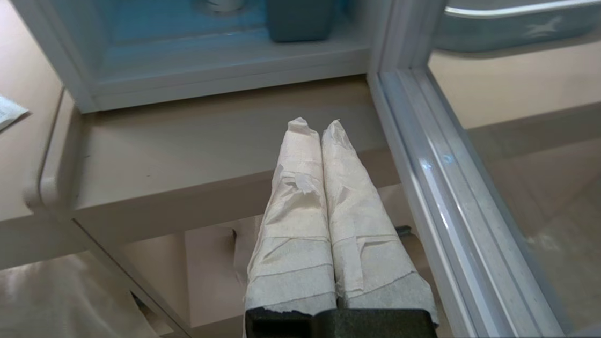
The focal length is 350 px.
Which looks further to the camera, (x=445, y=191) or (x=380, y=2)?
(x=380, y=2)

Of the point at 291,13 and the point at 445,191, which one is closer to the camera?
the point at 445,191

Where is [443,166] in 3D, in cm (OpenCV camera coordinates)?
(11.3, -0.2, 28.0)

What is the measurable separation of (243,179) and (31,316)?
0.60 m

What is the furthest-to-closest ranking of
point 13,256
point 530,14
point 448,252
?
point 530,14 → point 13,256 → point 448,252

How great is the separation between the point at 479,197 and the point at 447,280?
6.5cm

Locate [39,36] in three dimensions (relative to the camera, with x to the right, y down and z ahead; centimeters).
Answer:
(-24.7, -12.6, 31.7)

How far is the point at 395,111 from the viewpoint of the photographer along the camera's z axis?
345 mm

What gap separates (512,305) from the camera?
0.22 meters

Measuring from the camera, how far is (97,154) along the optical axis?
375 mm

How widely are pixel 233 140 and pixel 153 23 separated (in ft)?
0.65

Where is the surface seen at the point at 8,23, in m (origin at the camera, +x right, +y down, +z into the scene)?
(-0.482, -0.239, 0.551)

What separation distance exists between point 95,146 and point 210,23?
0.21m

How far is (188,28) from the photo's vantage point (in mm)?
433

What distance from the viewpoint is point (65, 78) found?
35.5 centimetres

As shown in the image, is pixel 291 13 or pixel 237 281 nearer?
pixel 291 13

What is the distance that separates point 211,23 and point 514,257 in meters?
0.41

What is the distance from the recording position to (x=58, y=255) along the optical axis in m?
0.41

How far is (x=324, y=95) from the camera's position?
1.429ft

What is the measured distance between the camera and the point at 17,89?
442 millimetres

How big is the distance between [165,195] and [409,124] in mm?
249

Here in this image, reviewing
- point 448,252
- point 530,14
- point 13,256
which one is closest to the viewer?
point 448,252

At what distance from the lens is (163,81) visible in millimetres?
386
